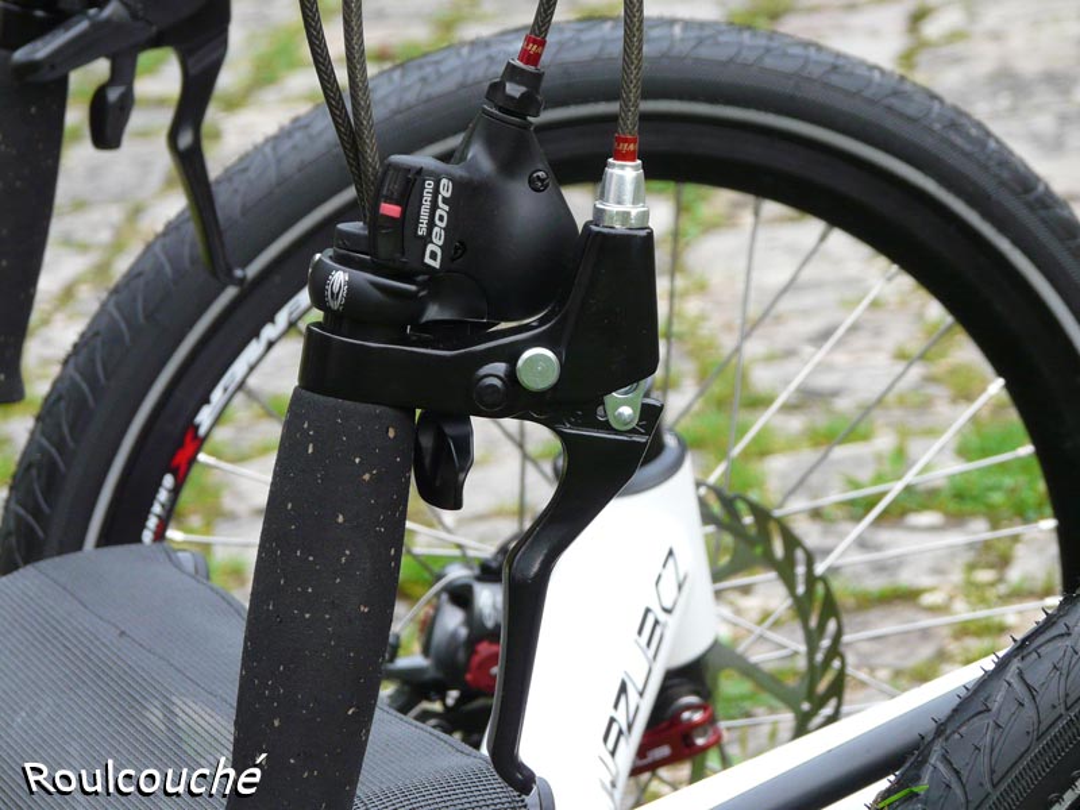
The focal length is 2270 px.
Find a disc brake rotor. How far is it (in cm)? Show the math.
Position in the image: (805, 597)
Endpoints: (713, 486), (826, 721)
Size in pixels = √((826 - 713)² + (721 - 486)²) = 261 px
True size ≈ 10.5 cm
Distance = focal length × true size / size in pixels = 2270 × 10.5 / 261 = 91.3 cm
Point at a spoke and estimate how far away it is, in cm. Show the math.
Position in the image: (902, 552)
Endpoints: (713, 587), (1056, 523)
Size in pixels = √((1056 - 713)² + (587 - 523)²) = 349 px
True size ≈ 14.2 cm
Distance = focal length × true size / size in pixels = 2270 × 14.2 / 349 = 92.4 cm
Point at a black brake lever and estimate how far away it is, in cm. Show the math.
Position in the image: (544, 548)
Endpoints: (493, 764), (644, 400)
Size in pixels = √((644 - 493)² + (764 - 400)²) = 394 px
True size ≈ 10.9 cm
Distance = focal length × true size / size in pixels = 2270 × 10.9 / 394 = 62.8 cm
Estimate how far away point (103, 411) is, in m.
0.85
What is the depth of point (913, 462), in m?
1.25
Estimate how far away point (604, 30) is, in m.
0.85
